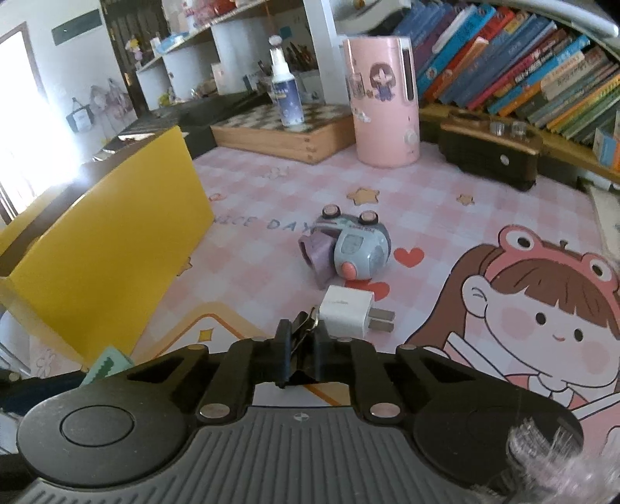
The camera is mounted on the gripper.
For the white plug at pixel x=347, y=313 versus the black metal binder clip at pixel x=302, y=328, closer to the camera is the black metal binder clip.
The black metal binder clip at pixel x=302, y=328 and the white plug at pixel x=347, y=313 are 4.2 cm apart.
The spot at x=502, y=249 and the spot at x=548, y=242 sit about 5.8 cm from each other.
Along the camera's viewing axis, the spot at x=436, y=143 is 35.5 cm out.
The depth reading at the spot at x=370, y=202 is 28.0 cm.
